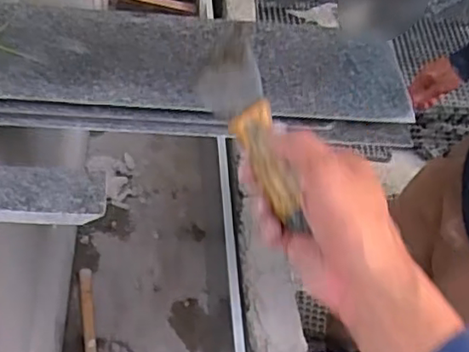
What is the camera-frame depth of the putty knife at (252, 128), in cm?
46.7
